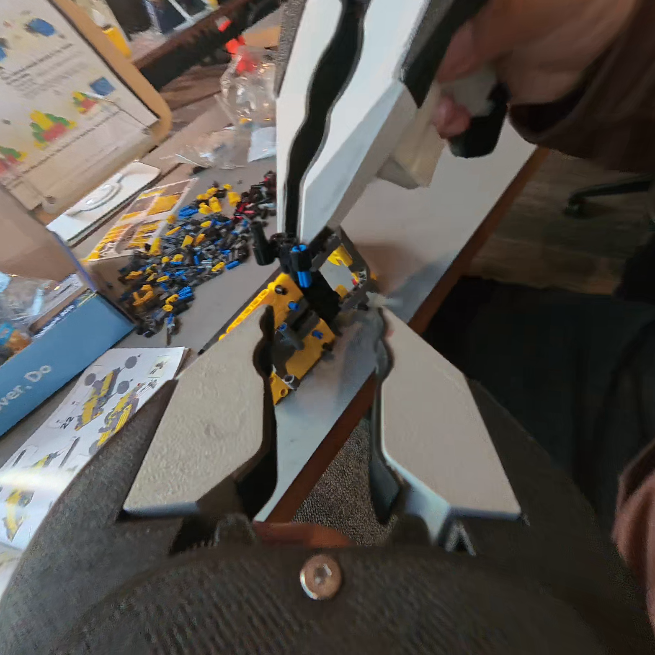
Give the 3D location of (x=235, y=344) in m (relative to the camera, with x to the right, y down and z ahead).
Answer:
(-0.029, 0.006, 0.106)

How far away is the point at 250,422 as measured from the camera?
79 millimetres

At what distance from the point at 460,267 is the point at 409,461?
270mm

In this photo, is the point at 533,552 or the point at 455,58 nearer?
the point at 533,552

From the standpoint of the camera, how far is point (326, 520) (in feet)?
2.72

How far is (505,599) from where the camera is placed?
46mm

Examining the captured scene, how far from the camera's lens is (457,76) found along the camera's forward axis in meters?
0.15

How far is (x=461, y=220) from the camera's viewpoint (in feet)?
1.05

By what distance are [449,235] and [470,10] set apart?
21.9cm

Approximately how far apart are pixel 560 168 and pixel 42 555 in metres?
1.69

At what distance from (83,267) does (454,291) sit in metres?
0.42

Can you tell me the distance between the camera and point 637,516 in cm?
18.5

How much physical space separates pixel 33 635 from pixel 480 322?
0.37m

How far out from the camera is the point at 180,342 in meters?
0.34

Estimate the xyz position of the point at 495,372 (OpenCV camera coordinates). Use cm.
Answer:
(15.9, 4.3, 31.9)

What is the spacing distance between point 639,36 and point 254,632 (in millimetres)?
245

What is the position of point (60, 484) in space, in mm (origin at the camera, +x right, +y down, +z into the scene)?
(-205, 122, 253)

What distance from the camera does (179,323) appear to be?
0.35 metres

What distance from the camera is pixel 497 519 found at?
0.06 meters
